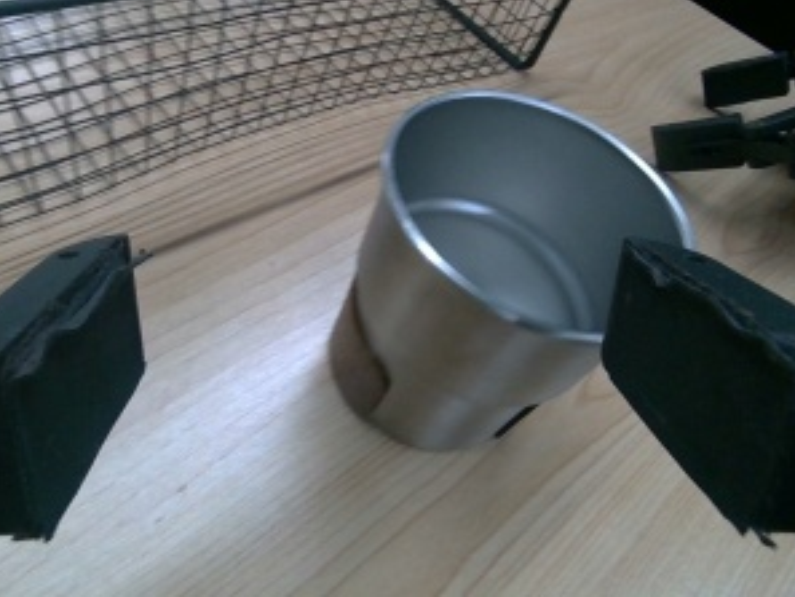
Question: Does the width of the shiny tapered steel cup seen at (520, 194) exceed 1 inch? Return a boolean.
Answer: true

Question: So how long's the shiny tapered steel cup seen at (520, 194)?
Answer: 10.6 centimetres

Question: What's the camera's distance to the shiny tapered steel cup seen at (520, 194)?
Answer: 17.9 centimetres

